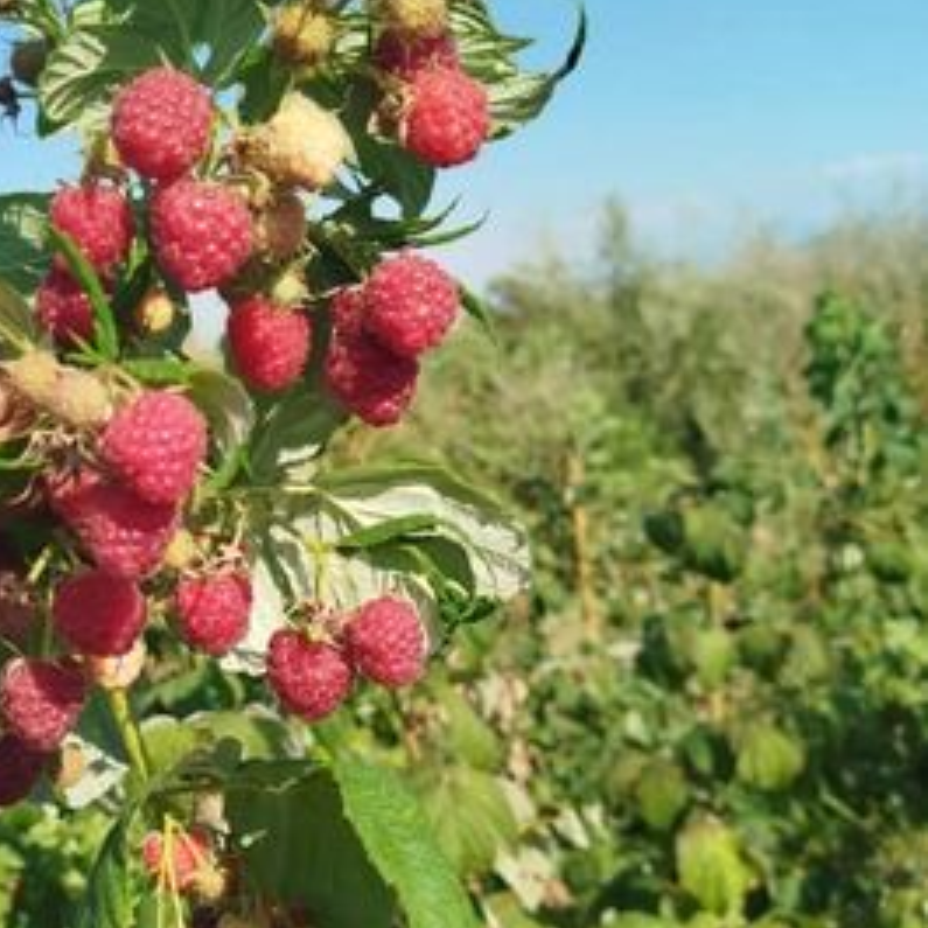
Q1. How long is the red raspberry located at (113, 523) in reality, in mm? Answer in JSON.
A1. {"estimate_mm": 24}

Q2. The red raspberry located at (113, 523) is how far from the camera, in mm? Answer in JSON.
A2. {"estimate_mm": 427}

